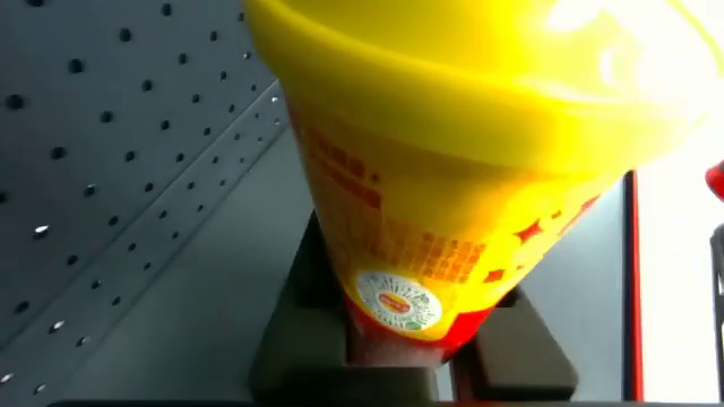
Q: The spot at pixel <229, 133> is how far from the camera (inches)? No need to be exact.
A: ~10 inches.
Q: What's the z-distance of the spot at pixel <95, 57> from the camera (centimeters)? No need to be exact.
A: ~15 centimeters.
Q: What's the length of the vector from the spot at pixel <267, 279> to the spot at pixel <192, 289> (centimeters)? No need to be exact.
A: ~5 centimeters.
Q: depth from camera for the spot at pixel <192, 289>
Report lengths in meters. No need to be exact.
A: ~0.24 meters.
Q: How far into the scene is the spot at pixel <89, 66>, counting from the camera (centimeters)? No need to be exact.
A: ~15 centimeters.
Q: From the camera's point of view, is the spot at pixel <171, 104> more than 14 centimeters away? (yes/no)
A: Yes.
